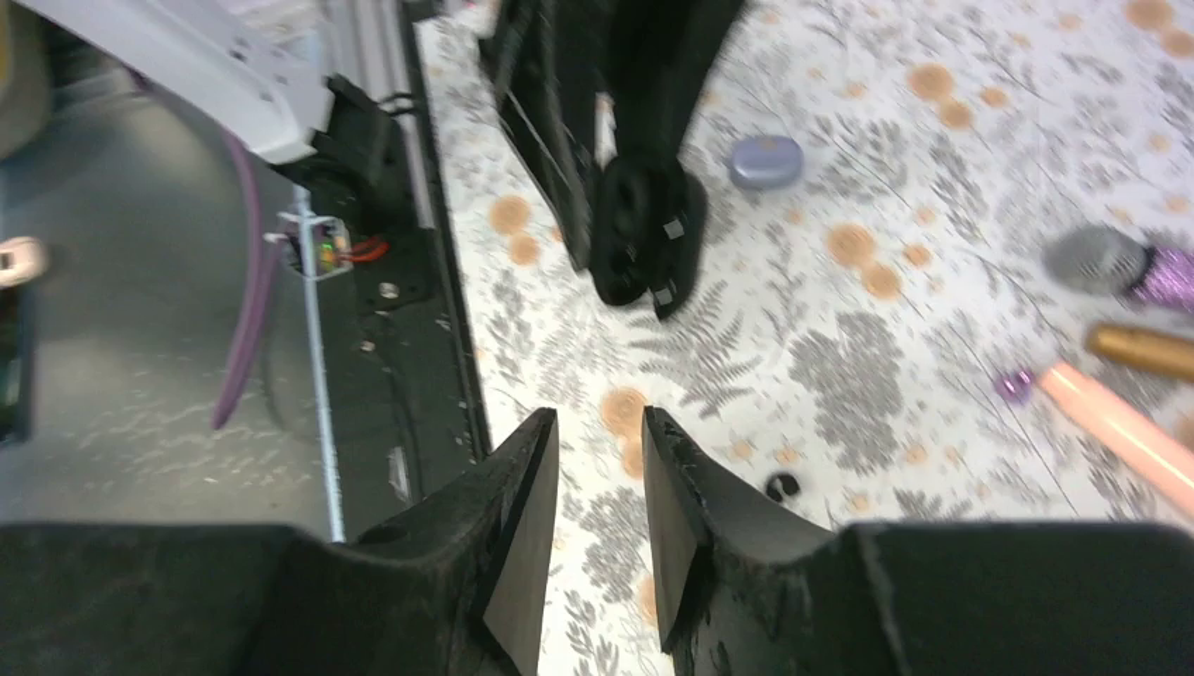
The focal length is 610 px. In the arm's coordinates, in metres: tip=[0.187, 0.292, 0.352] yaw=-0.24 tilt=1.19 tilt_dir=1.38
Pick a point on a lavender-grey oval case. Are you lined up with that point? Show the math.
Lavender-grey oval case: at (765, 162)
Spot straight below the gripper: (661, 503)
Error right in the image ≈ 0.100 m
Error up in the image ≈ 0.281 m
Image right, in the arm's axes = (cos(yaw), sin(yaw)) = (cos(-0.24), sin(-0.24)) = (0.971, -0.238)
Image up, in the arm's axes = (-sin(yaw), cos(yaw)) = (0.238, 0.971)
Move = error right * image right + error up * image up = 0.100 * (0.971, -0.238) + 0.281 * (0.238, 0.971) = (0.164, 0.249) m
New position = tip + move = (0.187, 0.292) + (0.164, 0.249) = (0.351, 0.541) m
Length of the move = sqrt(0.164^2 + 0.249^2) = 0.298 m
Lined up (within 0.02 m)? 0.298 >= 0.02, so no
